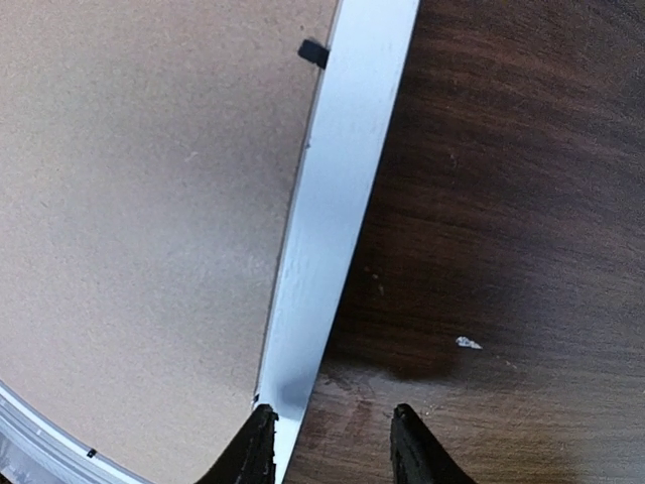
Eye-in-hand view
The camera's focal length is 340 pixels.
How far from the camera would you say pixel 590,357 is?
about 3.6 inches
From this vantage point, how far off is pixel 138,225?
about 3.5 inches
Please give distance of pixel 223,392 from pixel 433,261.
about 3.2 inches
